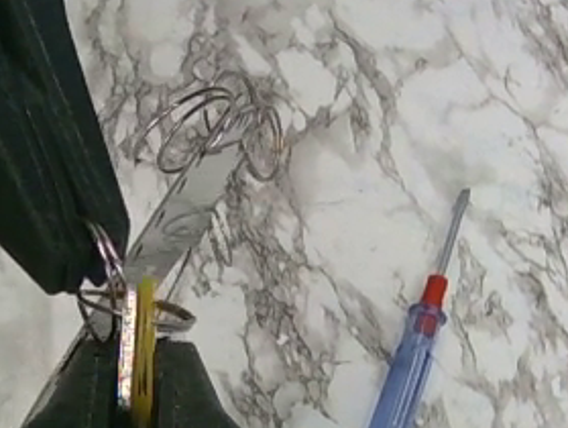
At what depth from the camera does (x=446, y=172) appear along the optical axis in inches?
23.07

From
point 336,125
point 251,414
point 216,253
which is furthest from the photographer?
point 336,125

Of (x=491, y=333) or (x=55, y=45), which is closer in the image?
(x=55, y=45)

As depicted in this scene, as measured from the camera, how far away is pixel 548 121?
636 mm

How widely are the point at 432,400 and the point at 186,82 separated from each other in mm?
269

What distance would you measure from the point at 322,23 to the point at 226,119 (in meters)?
0.126

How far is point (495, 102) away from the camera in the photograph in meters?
0.630

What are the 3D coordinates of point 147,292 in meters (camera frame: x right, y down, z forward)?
(-0.021, 0.012, 0.120)

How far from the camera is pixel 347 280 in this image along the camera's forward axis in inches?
20.55

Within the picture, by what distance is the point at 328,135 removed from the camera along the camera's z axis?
22.58 inches

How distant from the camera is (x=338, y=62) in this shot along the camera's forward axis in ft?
1.998

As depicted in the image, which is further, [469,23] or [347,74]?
[469,23]

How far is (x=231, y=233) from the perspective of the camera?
0.515 m

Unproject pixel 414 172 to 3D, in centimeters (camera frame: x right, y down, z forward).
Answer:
(9.0, -2.9, 57.8)

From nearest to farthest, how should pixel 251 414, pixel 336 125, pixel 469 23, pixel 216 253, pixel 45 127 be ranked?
pixel 45 127
pixel 251 414
pixel 216 253
pixel 336 125
pixel 469 23

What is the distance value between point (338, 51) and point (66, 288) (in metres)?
0.502

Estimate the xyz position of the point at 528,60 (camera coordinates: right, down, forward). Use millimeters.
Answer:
(189, -120, 661)

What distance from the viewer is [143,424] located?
0.330 ft

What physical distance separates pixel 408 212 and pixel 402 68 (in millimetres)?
125

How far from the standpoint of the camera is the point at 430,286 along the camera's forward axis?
51.9 centimetres

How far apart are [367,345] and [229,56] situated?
9.10 inches

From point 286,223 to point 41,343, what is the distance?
0.177 m

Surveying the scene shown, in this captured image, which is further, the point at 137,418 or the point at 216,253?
the point at 216,253
